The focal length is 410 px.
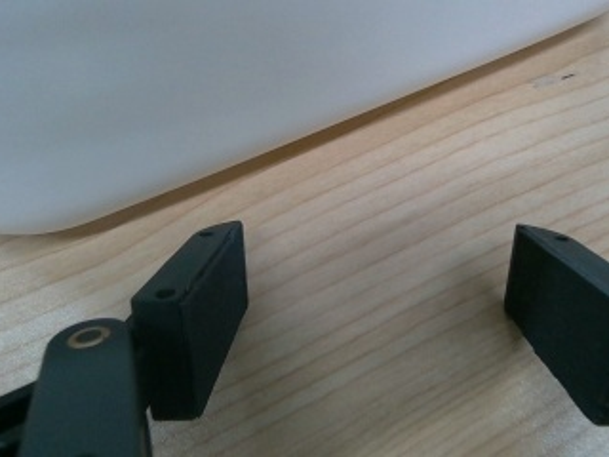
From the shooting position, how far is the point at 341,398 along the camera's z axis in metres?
0.09

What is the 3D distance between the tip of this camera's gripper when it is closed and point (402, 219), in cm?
1.3

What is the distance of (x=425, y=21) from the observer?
0.10m

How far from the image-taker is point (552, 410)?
8.8cm

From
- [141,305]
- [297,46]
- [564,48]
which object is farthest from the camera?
[564,48]

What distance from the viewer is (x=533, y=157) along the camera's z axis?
12.2 cm

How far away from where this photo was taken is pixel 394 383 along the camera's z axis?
0.307 feet

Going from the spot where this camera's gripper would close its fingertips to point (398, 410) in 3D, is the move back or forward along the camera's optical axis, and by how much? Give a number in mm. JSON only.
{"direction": "back", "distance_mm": 20}

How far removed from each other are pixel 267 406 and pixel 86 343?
0.04 metres

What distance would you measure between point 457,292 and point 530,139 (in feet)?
0.20

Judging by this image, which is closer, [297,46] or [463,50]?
[297,46]

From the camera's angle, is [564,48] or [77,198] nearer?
[77,198]

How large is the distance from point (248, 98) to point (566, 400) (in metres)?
0.10

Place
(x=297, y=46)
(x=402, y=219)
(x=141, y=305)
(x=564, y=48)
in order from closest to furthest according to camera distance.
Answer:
(x=141, y=305), (x=297, y=46), (x=402, y=219), (x=564, y=48)

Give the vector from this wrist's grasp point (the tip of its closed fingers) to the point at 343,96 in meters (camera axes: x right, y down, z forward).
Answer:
(-0.008, -0.043, 0.002)

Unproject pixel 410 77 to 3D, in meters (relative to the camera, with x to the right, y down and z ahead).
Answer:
(0.031, -0.045, 0.119)

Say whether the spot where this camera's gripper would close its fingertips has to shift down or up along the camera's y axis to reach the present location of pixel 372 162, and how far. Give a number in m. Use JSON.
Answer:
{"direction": "up", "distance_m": 0.027}

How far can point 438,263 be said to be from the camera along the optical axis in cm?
10.7

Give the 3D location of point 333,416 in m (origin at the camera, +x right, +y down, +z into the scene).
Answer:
(0.007, 0.042, 0.091)

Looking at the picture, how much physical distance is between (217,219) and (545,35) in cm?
12.3

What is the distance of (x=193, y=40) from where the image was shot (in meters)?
0.08

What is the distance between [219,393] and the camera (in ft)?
0.31

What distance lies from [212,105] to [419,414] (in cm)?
8.5

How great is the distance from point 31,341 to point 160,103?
6.7 cm

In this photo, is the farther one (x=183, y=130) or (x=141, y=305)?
(x=183, y=130)

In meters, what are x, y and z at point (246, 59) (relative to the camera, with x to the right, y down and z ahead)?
(-0.012, -0.037, 0.091)

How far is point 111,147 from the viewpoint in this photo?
0.313 feet
